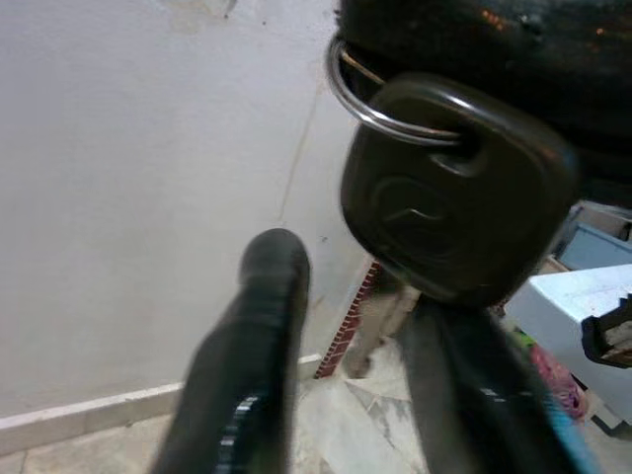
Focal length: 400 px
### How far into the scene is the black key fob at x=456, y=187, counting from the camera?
Roughly 6.1 cm from the viewpoint.

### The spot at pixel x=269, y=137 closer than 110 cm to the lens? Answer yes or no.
Yes

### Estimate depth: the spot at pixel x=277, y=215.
It's about 79.2 cm away.

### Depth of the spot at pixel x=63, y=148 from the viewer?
I'd say 53.0 cm.

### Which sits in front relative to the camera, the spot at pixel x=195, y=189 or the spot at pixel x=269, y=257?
The spot at pixel x=269, y=257 is nearer the lens.

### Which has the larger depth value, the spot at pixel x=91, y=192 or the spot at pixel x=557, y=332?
The spot at pixel x=91, y=192.

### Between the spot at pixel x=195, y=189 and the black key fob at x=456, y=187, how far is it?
I get 65.0 cm.

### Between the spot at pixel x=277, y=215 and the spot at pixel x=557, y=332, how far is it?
They're about 53.3 cm apart.

